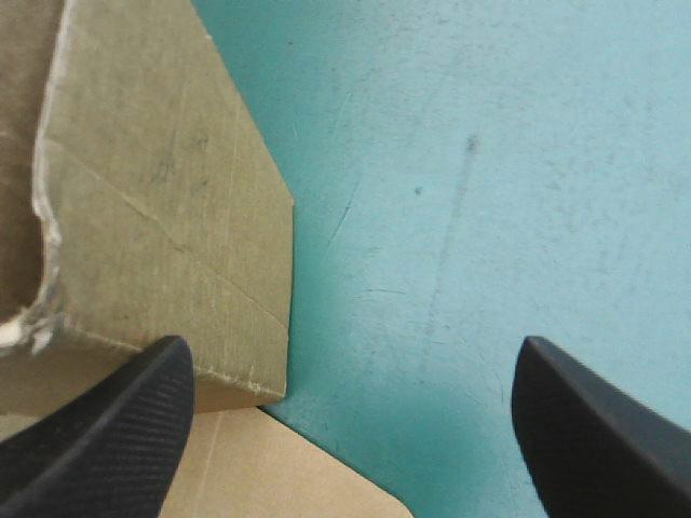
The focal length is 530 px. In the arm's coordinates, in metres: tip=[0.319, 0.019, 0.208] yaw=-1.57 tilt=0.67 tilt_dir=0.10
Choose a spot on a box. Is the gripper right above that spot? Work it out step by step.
Box: at (133, 150)
Where the gripper would land: (366, 388)
Error right in the picture ≈ -0.047 m
Error up in the picture ≈ 0.046 m
Picture right, in the arm's axes = (cos(yaw), sin(yaw)) = (cos(-1.57), sin(-1.57)) = (0.001, -1.000)
Picture up, in the arm's axes = (-sin(yaw), cos(yaw)) = (1.000, 0.001)
Move = error right · picture right + error up · picture up = -0.047 · (0.001, -1.000) + 0.046 · (1.000, 0.001) = (0.046, 0.047) m
Target = tip + move = (0.319, 0.019) + (0.046, 0.047) = (0.365, 0.066) m
Length of the move = √(0.046² + 0.047²) = 0.066 m
Lined up (within 0.02 m)? 0.066 ≥ 0.02, so no
